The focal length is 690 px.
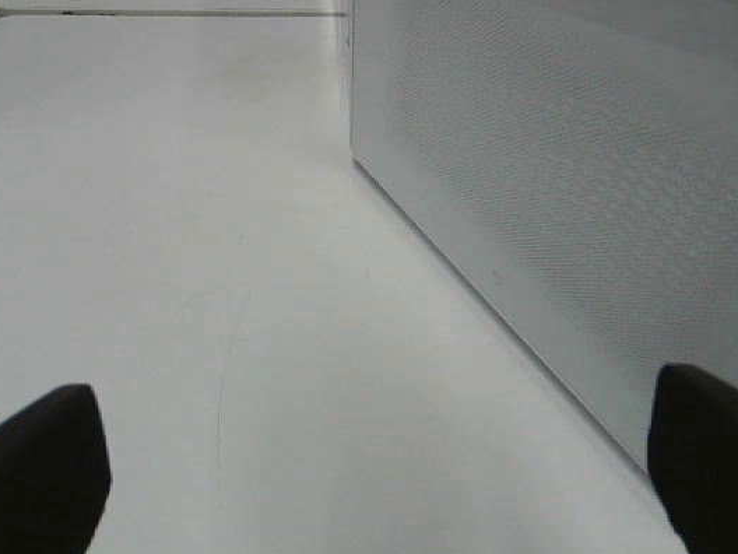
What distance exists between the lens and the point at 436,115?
0.421 meters

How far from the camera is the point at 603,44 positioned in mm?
288

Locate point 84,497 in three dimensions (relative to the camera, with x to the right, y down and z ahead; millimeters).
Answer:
(-46, 36, 114)

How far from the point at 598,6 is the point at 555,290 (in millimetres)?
155

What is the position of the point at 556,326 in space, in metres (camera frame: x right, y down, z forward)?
(0.109, 0.029, 0.398)

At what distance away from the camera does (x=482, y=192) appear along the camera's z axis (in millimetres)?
408

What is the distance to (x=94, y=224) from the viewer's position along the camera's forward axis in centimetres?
49.8

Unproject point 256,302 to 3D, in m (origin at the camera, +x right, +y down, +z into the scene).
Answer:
(-0.074, 0.017, 0.456)

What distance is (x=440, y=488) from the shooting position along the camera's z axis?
377mm

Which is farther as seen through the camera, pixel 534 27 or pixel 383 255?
pixel 383 255

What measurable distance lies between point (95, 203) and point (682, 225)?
401 mm

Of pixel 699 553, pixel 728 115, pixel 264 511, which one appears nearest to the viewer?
pixel 699 553

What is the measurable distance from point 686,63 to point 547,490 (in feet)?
0.761

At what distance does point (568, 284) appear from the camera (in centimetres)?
37.1

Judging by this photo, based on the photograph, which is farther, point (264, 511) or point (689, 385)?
point (264, 511)

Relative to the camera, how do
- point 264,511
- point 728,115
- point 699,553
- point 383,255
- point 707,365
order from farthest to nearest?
point 383,255 → point 264,511 → point 707,365 → point 728,115 → point 699,553

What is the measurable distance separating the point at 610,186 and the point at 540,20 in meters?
0.083

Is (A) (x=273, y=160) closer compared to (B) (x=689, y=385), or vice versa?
(B) (x=689, y=385)

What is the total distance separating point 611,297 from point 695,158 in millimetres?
93

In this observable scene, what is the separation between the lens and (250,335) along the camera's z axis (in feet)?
1.442

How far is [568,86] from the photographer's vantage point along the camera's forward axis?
1.035ft

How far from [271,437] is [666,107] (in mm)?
264

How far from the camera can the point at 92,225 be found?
1.629 ft
